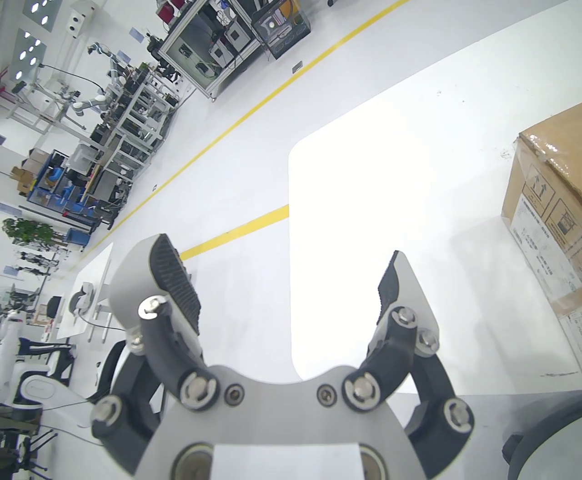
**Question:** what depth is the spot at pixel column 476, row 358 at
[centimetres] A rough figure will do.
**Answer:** ~25 centimetres

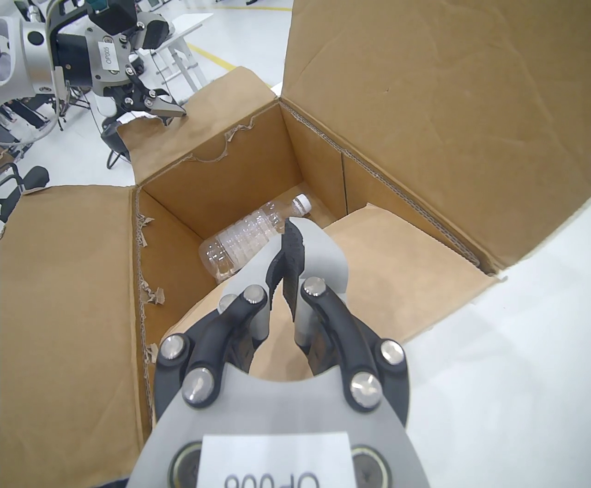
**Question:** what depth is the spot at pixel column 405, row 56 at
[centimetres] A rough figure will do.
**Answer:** ~14 centimetres

